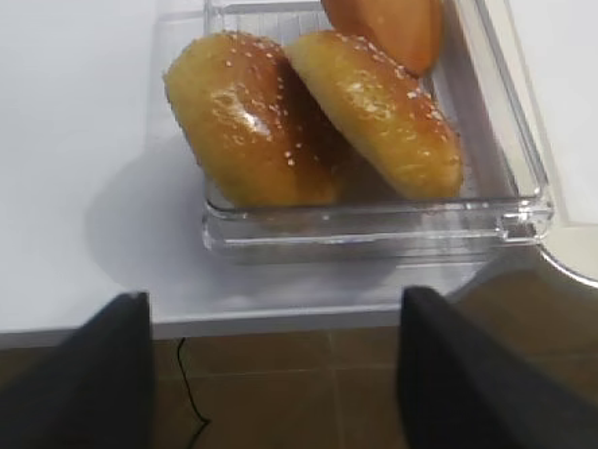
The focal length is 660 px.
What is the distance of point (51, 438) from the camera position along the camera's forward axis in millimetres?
72

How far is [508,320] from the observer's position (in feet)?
3.90

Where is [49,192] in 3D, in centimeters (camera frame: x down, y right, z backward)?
(-1.6, -12.4, -32.3)

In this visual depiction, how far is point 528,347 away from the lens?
3.810 ft

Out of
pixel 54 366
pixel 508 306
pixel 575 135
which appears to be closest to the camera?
pixel 54 366

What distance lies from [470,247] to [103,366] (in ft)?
0.72

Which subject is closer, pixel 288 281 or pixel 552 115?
pixel 288 281

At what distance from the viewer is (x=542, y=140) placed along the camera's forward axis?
1.166 feet

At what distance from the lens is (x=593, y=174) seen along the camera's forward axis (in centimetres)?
34.6

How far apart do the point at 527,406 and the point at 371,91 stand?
189mm

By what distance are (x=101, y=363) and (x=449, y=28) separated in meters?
0.32

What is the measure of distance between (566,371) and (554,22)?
2.896ft

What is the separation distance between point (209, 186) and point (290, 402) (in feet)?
2.90

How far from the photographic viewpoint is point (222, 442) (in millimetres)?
1060

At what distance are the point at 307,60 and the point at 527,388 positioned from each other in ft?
0.65

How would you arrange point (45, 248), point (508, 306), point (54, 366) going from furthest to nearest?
point (508, 306) → point (45, 248) → point (54, 366)

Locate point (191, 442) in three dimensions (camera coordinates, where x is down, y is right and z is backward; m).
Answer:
(0.348, -0.171, -1.059)

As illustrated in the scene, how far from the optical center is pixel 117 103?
357 millimetres

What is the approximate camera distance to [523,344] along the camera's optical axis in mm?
1161

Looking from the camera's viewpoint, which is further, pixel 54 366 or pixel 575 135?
pixel 575 135

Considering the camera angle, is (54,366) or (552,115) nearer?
(54,366)

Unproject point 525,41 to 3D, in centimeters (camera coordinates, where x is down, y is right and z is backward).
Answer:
(-10.8, 13.4, -39.6)

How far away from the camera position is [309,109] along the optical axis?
0.28m
